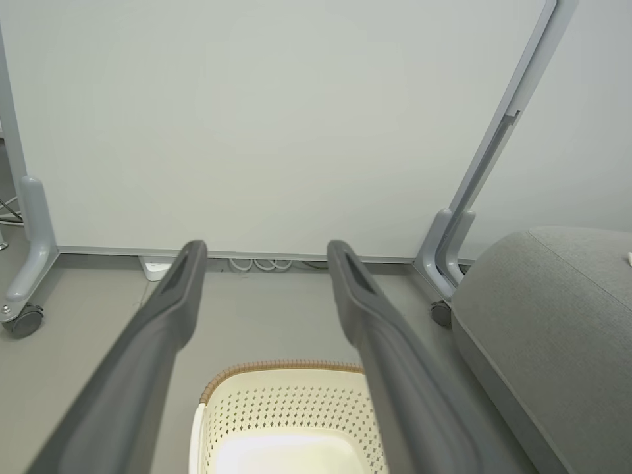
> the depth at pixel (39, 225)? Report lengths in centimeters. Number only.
59.2
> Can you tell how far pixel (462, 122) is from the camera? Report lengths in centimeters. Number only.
74.1
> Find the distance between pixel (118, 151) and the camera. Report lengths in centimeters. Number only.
57.3
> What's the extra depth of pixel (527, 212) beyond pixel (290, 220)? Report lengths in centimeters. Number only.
19.9
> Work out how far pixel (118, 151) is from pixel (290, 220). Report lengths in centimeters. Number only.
39.5
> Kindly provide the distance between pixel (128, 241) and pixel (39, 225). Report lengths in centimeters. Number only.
17.7
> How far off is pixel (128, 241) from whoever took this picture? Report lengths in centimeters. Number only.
68.5
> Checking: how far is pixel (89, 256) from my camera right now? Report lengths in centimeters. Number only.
75.0
